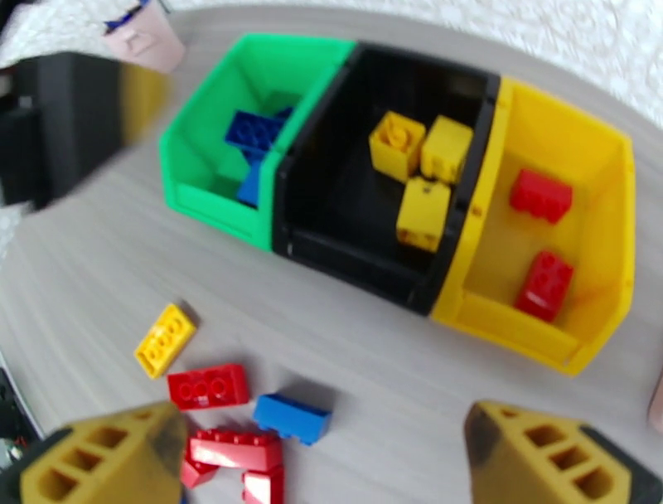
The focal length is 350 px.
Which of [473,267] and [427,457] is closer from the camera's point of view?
[427,457]

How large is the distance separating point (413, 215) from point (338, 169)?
80 millimetres

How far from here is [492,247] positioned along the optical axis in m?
0.244

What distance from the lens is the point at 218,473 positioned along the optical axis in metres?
0.232

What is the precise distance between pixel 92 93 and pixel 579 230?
331mm

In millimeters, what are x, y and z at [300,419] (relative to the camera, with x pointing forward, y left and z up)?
(209, 19, -107)

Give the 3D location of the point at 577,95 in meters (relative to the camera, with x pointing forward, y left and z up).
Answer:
(0.273, -0.279, 0.179)

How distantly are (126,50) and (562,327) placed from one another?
1.919 ft

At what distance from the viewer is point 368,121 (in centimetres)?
29.5

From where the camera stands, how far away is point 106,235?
0.338 m

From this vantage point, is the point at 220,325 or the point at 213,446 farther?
the point at 220,325

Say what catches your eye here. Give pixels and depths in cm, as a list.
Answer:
- loose legos [207,385]: 24.0 cm

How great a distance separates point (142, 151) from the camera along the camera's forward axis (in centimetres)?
36.7

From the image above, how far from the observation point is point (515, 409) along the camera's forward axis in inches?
3.10

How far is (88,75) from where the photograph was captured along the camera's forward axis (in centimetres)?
8.6

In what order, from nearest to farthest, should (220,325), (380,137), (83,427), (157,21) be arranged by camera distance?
(83,427)
(380,137)
(220,325)
(157,21)

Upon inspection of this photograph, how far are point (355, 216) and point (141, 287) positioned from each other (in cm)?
21.6

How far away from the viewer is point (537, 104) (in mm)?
200
